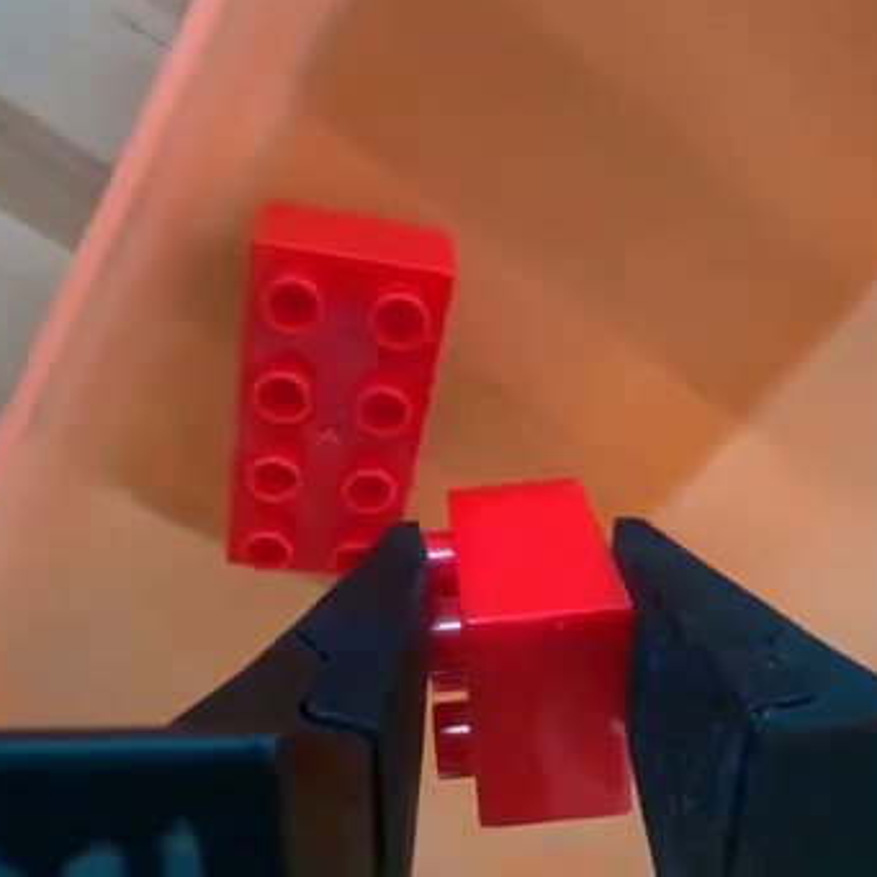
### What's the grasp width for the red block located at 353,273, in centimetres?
3.0

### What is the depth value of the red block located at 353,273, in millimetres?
125

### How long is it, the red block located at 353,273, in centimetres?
6.3

